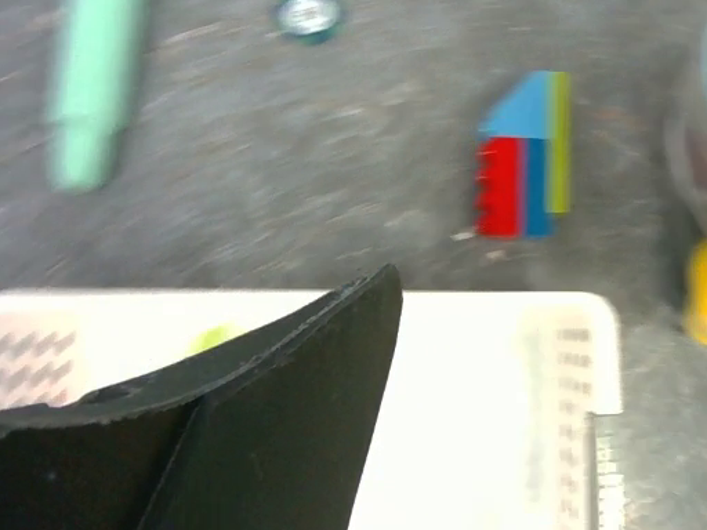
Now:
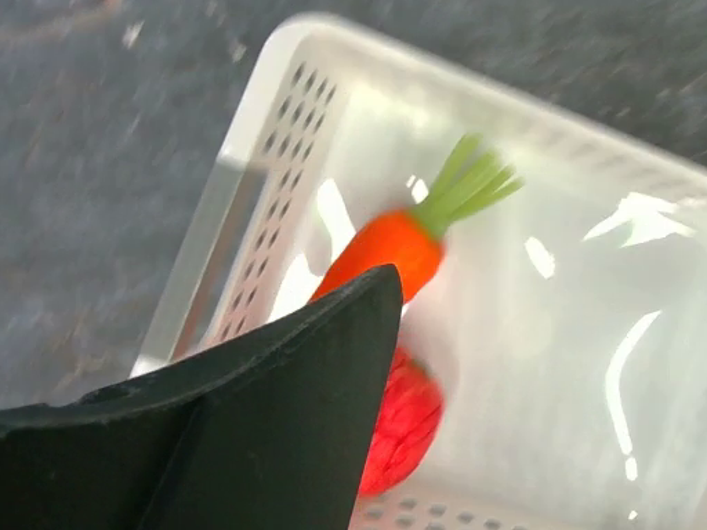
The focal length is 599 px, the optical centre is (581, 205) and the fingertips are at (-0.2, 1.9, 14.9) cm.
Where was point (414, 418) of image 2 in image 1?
out of view
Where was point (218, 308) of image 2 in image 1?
out of view
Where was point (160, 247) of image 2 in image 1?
out of view
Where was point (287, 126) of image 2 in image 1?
[6, 393]
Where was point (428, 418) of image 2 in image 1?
out of view
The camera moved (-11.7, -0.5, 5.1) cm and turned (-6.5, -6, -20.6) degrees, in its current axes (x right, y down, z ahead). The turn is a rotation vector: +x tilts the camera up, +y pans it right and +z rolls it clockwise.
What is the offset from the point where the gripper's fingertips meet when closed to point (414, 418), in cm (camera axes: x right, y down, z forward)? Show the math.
Same point in image 1: out of view, so can't triangulate
Depth ≈ 26.3 cm
Right of the camera = (x - centre x) * depth / focal length = (414 - 581) * 26.3 / 599 = -7.3 cm
Down from the camera = (y - centre y) * depth / focal length = (418 - 205) * 26.3 / 599 = 9.4 cm
Offset = (right, down, depth) - fingertips = (-7.3, 9.4, 26.3) - (-0.2, 1.9, 14.9) = (-7.1, 7.5, 11.4) cm
Between the fingers? no
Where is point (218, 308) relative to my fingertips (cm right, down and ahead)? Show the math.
Same point in image 1: out of view, so can't triangulate
Depth ≈ 25.3 cm
Right of the camera ≈ -15.5 cm
Down from the camera ≈ 4.4 cm
Offset = (right, down, depth) - fingertips = (-15.5, 4.4, 25.3) - (-0.2, 1.9, 14.9) = (-15.3, 2.5, 10.4) cm
Between the fingers? no
